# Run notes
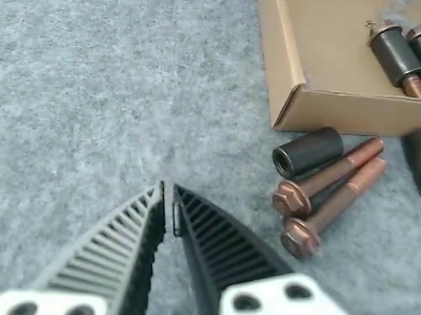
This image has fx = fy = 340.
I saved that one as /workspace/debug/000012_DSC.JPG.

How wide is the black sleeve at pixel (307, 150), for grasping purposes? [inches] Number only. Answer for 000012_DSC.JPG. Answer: 0.7
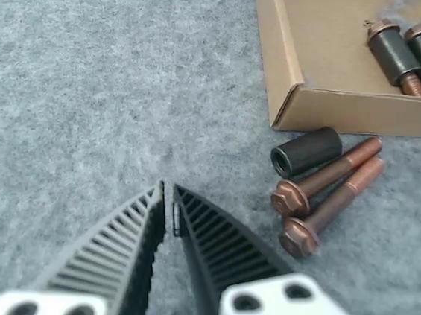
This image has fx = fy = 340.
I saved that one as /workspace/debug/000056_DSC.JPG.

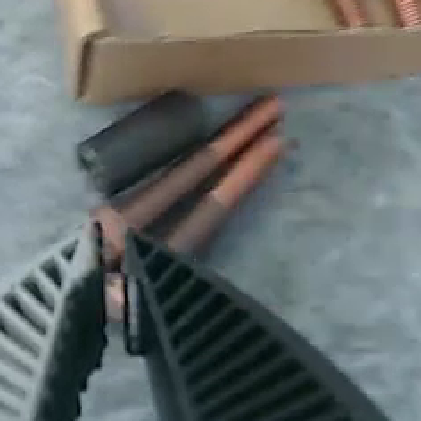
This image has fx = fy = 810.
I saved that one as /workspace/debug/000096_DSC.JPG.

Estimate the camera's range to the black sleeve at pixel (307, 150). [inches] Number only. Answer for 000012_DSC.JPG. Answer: 7.0
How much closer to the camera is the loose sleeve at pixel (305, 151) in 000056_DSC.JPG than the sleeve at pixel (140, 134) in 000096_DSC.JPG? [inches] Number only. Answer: 2.1
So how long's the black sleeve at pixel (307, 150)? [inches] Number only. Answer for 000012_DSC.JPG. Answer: 1.5
